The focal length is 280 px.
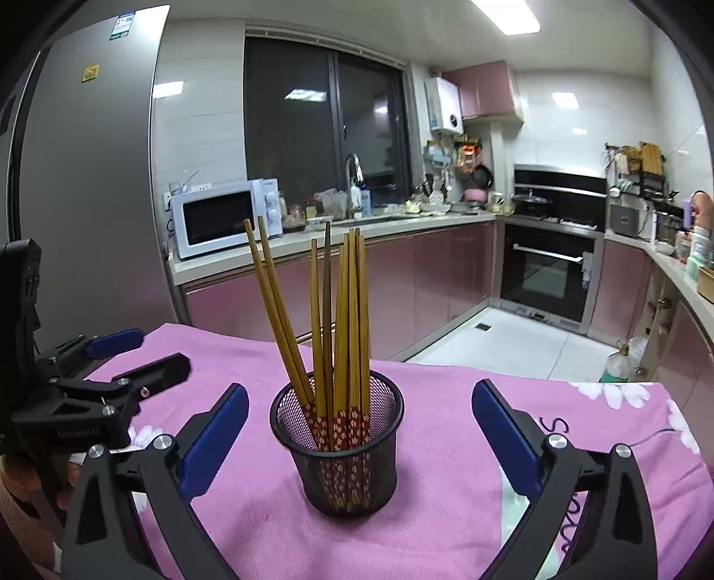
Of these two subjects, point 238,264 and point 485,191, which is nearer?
point 238,264

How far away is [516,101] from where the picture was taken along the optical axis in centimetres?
146.7

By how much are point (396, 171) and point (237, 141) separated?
1294 mm

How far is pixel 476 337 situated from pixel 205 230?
1.63m

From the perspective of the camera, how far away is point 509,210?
192.9cm

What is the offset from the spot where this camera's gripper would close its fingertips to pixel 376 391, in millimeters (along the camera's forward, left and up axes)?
(65, -13, -23)

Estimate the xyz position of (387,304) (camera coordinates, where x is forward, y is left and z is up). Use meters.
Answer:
(1.305, -0.138, 0.026)

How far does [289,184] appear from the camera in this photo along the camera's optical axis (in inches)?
56.56

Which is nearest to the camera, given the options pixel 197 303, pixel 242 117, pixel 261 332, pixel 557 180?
pixel 197 303

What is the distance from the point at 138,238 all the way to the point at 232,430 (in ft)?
2.37

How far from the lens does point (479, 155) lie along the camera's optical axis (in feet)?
6.68

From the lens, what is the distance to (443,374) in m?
0.30

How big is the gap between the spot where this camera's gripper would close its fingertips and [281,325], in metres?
0.09

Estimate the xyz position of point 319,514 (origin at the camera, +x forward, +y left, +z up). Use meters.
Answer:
(0.163, 0.029, -0.152)

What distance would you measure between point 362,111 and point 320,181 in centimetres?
68.8

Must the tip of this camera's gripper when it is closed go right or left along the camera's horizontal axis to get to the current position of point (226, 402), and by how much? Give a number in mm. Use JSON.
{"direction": "left", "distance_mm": 52}

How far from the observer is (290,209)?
1.43 m

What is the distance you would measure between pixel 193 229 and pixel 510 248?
6.553 ft

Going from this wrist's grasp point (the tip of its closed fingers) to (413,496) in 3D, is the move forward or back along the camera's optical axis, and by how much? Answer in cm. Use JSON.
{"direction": "forward", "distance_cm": 4.3}

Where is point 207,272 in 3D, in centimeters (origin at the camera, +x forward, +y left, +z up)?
(75.6, 46.6, 11.5)

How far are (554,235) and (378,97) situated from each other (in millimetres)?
1648

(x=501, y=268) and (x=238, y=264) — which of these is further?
(x=501, y=268)

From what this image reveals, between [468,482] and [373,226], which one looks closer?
[468,482]

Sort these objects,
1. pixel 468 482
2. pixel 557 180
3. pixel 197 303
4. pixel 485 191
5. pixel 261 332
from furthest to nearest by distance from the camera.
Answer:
pixel 485 191
pixel 557 180
pixel 261 332
pixel 197 303
pixel 468 482

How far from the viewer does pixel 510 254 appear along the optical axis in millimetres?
1819

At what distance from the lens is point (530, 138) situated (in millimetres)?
1631

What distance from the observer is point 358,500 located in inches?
5.93
